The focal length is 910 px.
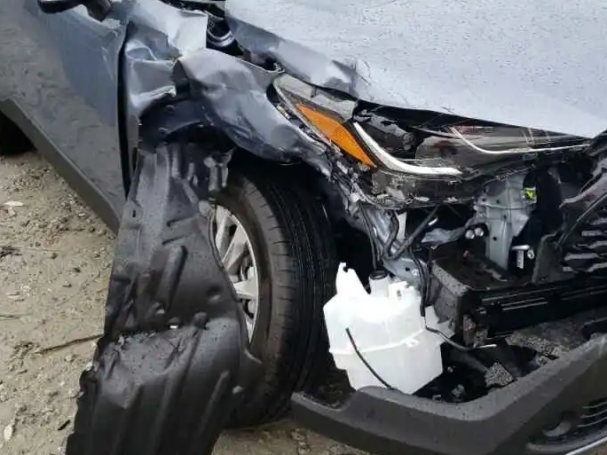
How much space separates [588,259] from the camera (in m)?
2.00

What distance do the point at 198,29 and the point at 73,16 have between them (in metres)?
0.82

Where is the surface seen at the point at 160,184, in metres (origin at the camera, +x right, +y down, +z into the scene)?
(-0.40, -0.12, 2.58)

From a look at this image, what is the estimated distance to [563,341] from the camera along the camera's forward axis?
6.71ft

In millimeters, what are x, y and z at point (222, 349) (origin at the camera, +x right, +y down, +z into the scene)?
(-204, 310, 2386)

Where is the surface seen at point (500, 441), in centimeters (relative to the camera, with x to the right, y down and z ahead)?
(42, 46, 195)

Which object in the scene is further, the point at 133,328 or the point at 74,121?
the point at 74,121

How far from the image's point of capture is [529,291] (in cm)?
205

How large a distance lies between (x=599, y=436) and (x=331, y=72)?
41.2 inches

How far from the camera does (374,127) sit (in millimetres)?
2081

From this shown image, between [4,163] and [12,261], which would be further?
[4,163]

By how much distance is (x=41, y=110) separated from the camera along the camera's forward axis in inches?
151

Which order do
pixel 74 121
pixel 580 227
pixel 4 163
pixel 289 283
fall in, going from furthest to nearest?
pixel 4 163, pixel 74 121, pixel 289 283, pixel 580 227

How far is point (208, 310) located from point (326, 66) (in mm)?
717

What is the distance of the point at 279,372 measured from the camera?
244 centimetres

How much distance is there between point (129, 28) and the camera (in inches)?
111

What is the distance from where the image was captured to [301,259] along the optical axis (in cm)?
239

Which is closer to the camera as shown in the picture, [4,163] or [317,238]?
[317,238]

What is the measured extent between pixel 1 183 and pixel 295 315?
111 inches

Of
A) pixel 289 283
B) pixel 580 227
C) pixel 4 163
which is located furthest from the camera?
pixel 4 163

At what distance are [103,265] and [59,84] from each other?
31.0 inches

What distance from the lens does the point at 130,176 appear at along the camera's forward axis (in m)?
2.99

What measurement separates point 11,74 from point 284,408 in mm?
2298
